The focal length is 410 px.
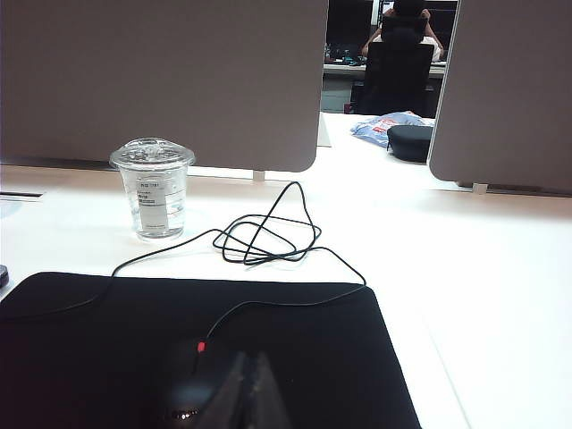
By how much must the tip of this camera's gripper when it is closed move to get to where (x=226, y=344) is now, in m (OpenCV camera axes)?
(-0.045, 0.074, 0.247)

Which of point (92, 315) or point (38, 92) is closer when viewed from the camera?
point (92, 315)

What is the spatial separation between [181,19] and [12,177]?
391 mm

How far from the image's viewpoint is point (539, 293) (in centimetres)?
45.0

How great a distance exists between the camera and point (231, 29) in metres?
0.621

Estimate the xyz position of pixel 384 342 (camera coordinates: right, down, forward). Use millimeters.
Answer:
(82, 114, 358)

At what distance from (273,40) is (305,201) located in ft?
0.831

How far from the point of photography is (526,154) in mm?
703

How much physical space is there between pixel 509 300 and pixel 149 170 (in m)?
0.419

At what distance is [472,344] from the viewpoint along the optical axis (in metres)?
0.368

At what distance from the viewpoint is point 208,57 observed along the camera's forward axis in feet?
2.105

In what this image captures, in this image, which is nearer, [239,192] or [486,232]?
[486,232]

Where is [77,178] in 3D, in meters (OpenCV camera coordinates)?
(-0.367, -0.060, 0.701)

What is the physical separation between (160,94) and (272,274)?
1.289 feet

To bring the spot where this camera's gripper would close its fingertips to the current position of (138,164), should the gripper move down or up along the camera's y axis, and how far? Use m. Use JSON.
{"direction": "up", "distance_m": 0.093}

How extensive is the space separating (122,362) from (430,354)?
0.836 feet

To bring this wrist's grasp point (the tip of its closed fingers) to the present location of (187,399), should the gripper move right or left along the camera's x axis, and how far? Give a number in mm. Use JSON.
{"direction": "left", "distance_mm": 60}

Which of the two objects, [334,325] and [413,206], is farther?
[413,206]

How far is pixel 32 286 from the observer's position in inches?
15.90

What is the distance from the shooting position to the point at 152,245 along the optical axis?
50.4cm

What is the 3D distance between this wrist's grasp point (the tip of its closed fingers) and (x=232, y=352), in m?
0.253

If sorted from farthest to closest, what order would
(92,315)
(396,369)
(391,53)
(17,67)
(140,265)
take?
(391,53) > (17,67) > (140,265) > (92,315) > (396,369)

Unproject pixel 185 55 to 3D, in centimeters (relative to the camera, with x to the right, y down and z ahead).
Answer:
(-16.6, -24.7, 64.2)

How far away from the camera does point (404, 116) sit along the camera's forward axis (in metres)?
1.144

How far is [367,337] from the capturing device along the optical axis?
0.362m

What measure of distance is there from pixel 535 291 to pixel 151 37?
63.1cm

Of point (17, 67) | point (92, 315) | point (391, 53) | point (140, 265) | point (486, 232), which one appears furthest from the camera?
point (391, 53)
